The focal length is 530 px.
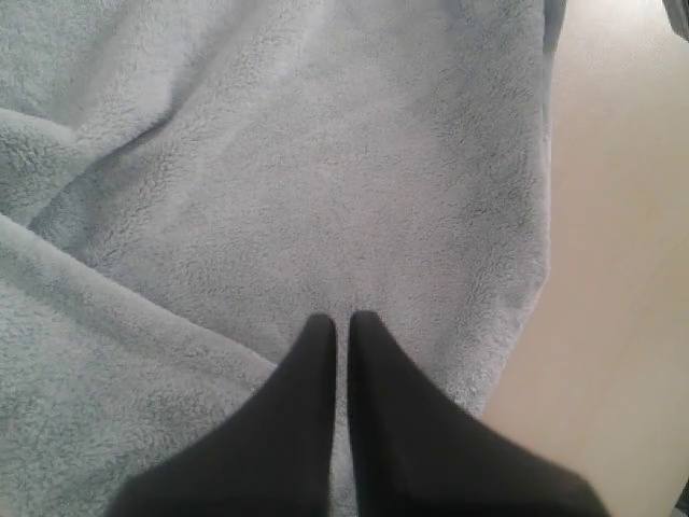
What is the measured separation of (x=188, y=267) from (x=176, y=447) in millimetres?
77

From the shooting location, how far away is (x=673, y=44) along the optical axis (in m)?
0.397

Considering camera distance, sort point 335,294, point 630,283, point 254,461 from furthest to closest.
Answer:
point 630,283 > point 335,294 > point 254,461

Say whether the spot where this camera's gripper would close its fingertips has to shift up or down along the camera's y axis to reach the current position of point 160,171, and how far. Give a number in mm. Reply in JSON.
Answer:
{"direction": "up", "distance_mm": 61}

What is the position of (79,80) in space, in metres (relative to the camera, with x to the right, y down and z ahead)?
(-0.118, -0.069, 0.240)

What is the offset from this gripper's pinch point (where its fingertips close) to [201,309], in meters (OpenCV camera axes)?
(-0.067, 0.003, 0.127)

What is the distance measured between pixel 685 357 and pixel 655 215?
92 millimetres

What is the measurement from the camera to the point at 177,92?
25.5cm

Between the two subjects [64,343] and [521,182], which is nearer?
[64,343]

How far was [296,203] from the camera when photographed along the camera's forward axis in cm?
27.3

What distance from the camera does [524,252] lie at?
0.311m

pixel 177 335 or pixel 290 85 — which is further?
pixel 290 85

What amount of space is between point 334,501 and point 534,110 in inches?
9.51

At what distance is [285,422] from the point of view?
71mm

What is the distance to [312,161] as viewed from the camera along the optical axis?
0.280 meters

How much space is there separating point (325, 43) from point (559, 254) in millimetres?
187

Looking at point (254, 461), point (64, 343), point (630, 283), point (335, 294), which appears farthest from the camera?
point (630, 283)

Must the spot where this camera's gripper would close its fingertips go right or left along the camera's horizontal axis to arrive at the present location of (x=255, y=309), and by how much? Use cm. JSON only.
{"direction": "left", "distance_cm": 4.3}

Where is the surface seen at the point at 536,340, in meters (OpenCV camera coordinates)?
(0.112, 0.061, 0.306)

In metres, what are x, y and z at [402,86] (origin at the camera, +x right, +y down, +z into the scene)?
(0.035, -0.086, 0.308)

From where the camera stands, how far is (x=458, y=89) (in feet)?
1.046

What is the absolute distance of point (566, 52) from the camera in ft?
1.178

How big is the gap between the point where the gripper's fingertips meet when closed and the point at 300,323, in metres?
0.145

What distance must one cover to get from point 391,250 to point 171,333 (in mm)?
119

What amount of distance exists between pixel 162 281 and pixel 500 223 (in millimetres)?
189

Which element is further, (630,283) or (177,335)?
(630,283)

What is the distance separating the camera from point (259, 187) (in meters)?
0.267
